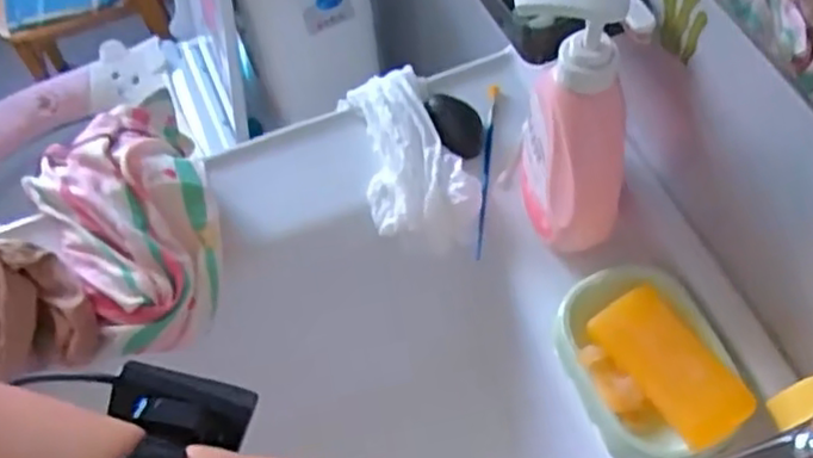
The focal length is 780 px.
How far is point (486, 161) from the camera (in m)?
0.61
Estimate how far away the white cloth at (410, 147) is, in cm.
61.4
